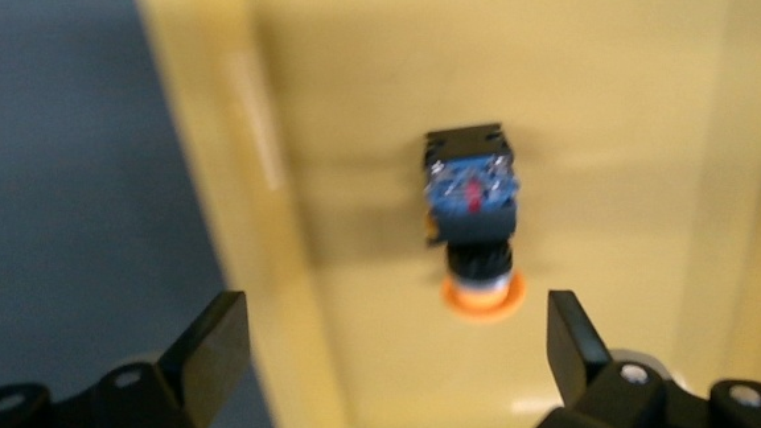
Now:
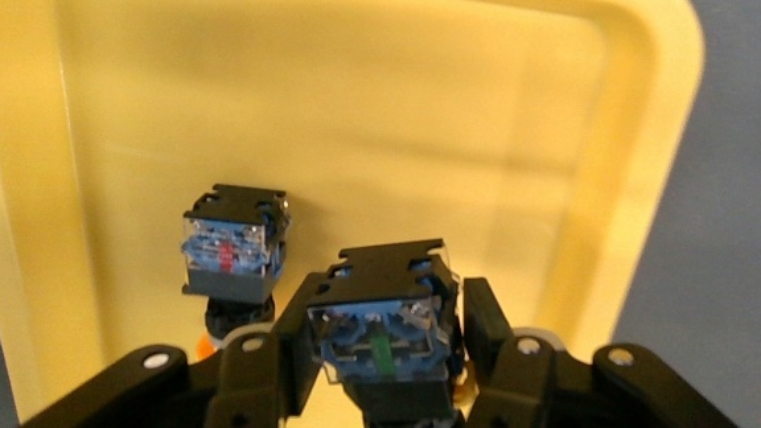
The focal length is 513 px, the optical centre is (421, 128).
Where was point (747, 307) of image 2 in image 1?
out of view
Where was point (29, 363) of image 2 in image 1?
[276, 354]
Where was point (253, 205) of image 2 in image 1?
[483, 140]
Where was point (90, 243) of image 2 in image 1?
[303, 225]
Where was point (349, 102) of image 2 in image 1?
[558, 13]
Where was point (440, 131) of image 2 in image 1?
[654, 22]
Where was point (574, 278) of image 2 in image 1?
out of view
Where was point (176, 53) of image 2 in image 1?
[374, 2]
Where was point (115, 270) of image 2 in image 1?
[329, 248]
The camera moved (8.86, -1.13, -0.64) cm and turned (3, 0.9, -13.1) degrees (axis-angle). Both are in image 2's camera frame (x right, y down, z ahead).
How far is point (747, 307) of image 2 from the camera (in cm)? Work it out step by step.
Same point in image 1: out of view, so can't triangulate
Estimated depth ≈ 24.1 cm
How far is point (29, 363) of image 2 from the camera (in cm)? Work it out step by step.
Same point in image 1: (276, 354)
Lens distortion: small
Corrected for the turn = (276, 354) rotated by (-3, -0.9, 13.1) degrees = (212, 347)
Disparity in x = 212 - 29 = 183 px
Pixels from centre = 212 - 421 = -209 px
Depth = (focal length · move right - pixels from centre · move ahead) / disparity = (513 · 8.86 - (-209) · (-0.64)) / 183 = (4545.18 - 133.76) / 183 = 4411.42 / 183 = 24.1 cm
